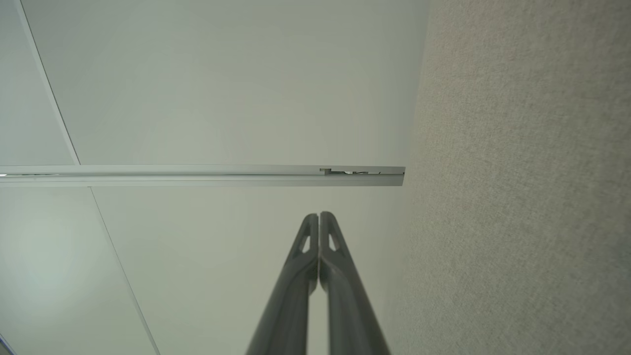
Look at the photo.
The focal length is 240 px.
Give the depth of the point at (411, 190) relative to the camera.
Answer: It's 14.2 in away.
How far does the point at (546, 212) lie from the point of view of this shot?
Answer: Close to 5.6 in.
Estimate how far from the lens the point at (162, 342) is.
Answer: 41.9 in or so.
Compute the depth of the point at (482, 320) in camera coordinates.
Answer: Somewhere near 7.6 in.
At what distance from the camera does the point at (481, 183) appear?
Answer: It's 7.9 in away.
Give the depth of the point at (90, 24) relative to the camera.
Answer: 23.1 in from the camera.
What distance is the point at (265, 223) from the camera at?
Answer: It's 32.3 in away.
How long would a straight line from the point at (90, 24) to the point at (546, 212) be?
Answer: About 37.6 in, straight-line.
